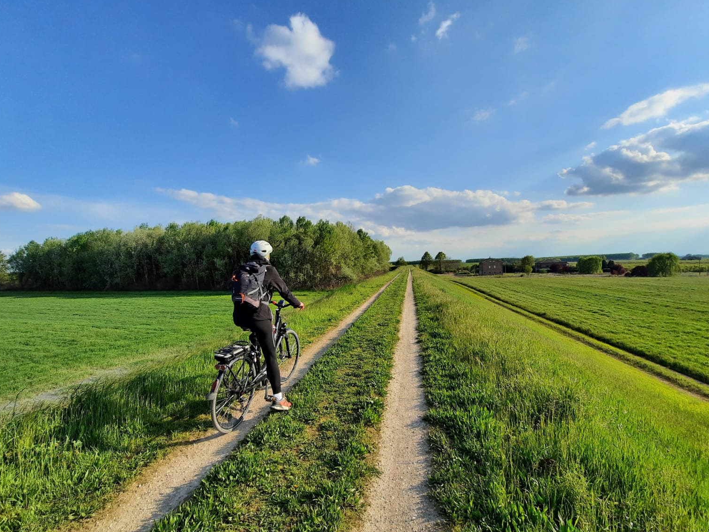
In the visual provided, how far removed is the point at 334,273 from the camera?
43.8 m

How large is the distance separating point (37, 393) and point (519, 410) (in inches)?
478

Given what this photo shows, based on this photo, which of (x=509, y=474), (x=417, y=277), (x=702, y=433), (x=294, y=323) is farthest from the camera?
(x=417, y=277)

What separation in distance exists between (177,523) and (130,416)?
2793 millimetres

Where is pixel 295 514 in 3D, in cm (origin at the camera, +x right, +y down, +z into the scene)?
(-63, 264, 297)

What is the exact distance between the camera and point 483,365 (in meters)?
7.09

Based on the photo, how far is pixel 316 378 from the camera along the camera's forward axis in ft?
21.9

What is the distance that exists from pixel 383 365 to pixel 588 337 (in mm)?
18737

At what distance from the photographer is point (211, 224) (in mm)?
69309

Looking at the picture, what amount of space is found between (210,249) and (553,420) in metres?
54.1

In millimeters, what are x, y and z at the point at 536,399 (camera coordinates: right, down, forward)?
(3344, 2476, 5225)

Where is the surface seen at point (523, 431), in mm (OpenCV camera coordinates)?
(2483, 2450, 4163)

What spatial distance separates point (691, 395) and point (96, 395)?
1810 cm

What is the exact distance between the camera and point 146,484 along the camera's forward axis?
138 inches

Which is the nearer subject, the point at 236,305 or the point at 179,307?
the point at 236,305

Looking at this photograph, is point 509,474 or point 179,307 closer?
point 509,474

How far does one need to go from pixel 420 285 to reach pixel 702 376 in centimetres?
2313

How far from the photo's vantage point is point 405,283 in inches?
1730

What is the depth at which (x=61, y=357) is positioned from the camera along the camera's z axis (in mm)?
11237

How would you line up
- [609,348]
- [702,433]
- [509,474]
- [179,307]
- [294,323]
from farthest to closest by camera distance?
1. [179,307]
2. [609,348]
3. [294,323]
4. [702,433]
5. [509,474]

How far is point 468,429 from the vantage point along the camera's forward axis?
4354 mm

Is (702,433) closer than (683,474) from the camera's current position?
No

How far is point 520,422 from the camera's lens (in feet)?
14.7
